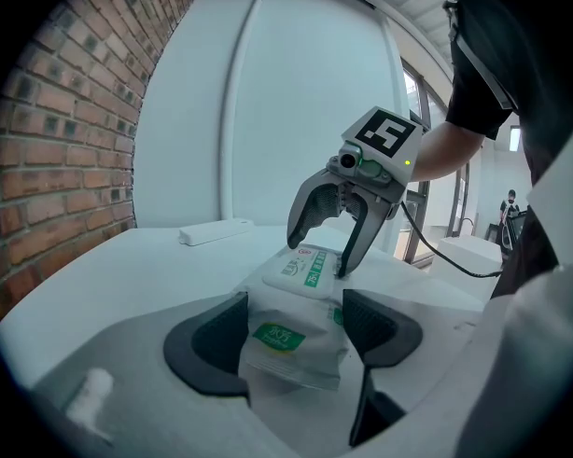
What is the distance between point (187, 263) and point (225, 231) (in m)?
0.16

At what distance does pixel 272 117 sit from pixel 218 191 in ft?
1.15

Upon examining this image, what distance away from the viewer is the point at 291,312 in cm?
8.8

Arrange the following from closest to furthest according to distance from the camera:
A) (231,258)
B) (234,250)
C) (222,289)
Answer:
(222,289), (231,258), (234,250)

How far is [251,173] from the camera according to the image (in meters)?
0.50

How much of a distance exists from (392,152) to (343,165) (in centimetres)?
5.4

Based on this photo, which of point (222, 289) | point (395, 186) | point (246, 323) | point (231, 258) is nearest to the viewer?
point (246, 323)

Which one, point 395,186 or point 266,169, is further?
point 266,169

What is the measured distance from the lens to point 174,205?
455 mm

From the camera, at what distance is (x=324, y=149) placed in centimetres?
53.1

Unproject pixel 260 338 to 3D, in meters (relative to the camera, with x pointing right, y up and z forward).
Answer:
(-0.017, -0.071, 0.079)

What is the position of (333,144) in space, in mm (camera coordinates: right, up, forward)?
(203, 370, 533)

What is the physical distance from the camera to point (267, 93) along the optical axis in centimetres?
41.1

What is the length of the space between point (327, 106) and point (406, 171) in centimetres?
60.7

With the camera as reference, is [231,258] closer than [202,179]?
Yes

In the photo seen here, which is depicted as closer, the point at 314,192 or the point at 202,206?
the point at 314,192

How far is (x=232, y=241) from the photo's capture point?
0.38 m

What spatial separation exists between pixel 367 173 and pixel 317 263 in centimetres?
11.0

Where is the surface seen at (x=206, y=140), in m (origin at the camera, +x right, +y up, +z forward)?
(-0.292, 0.316, 0.418)

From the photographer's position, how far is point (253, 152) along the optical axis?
477 millimetres

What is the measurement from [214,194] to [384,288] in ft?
1.84

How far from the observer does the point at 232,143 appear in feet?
1.45

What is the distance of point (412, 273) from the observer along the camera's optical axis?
0.743 ft
